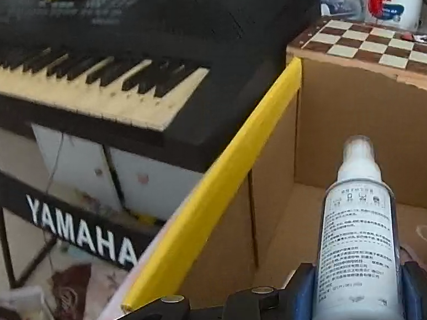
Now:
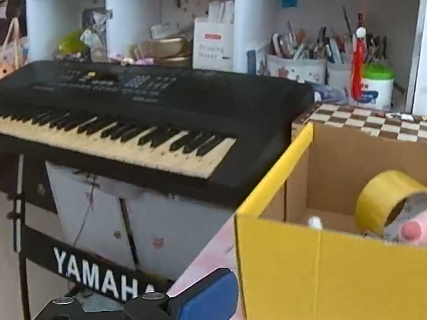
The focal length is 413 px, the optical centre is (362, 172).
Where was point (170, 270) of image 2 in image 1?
[160, 208]
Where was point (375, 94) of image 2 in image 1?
[400, 9]
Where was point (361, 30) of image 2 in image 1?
out of view
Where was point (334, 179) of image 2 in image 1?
[340, 144]
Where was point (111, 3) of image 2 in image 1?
out of view
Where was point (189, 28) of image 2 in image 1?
out of view
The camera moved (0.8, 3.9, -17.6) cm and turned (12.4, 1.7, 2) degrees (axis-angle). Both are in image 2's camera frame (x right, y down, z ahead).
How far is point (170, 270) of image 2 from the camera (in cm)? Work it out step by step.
In image 1: (160, 208)
Lens distortion: too large to triangulate
Depth: about 115.7 cm
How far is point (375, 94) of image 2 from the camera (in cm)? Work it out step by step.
In image 1: (400, 9)
Lens distortion: too large to triangulate
Depth: about 82.2 cm
